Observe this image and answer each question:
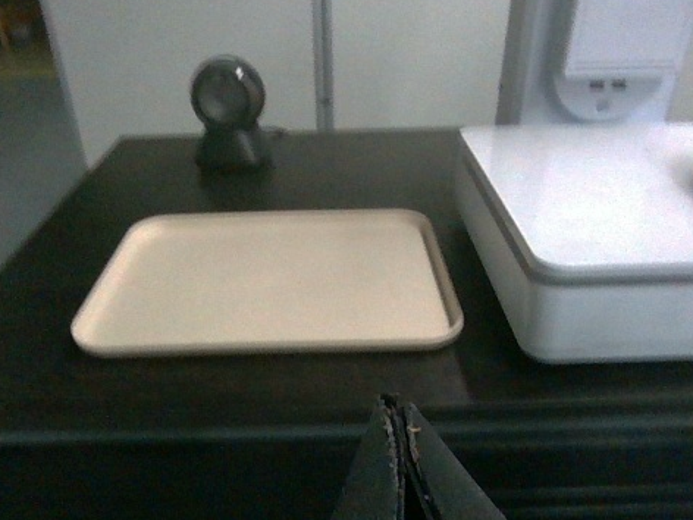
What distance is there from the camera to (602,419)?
38.1 centimetres

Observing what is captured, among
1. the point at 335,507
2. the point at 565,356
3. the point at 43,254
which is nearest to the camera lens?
the point at 335,507

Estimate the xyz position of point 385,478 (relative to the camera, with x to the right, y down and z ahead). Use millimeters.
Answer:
(5, 30, 78)

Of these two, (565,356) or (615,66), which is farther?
(615,66)

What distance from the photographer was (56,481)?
39.6 centimetres

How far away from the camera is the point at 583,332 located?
38.1 centimetres

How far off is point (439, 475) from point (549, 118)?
2.180ft

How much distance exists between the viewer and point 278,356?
431 millimetres

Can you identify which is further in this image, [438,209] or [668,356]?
[438,209]

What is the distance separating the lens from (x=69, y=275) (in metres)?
0.54

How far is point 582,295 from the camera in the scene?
37.2 centimetres

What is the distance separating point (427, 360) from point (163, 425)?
0.19 meters

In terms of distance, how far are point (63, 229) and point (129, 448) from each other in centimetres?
32.4

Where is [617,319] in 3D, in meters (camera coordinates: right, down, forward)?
(0.174, 0.038, 0.378)

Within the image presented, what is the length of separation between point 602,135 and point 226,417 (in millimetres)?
439

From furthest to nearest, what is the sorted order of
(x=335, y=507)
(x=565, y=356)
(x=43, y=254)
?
(x=43, y=254)
(x=565, y=356)
(x=335, y=507)

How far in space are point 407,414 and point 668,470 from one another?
39.1 cm

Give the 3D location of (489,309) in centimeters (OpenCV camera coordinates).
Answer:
(11.5, 4.0, 47.4)

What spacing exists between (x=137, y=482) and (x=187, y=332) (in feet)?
0.38

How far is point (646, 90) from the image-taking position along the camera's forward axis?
0.65 meters

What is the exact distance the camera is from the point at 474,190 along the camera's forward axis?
0.53 meters

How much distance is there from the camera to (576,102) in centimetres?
65.7

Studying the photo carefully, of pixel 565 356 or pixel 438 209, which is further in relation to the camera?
pixel 438 209
